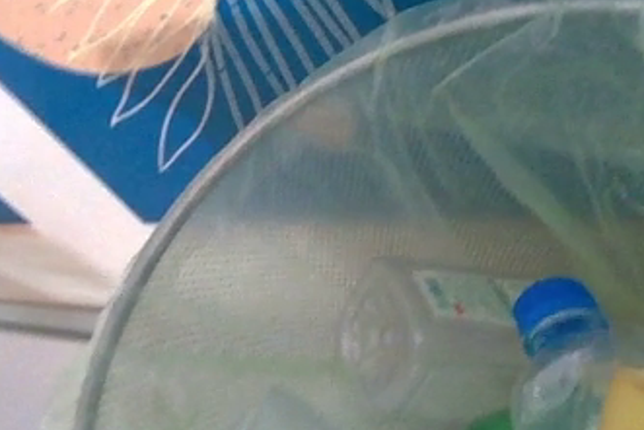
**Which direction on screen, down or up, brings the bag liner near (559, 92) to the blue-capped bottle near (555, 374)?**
Down

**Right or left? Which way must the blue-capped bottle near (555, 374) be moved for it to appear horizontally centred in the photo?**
Left

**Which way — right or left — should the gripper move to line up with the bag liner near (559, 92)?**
Right

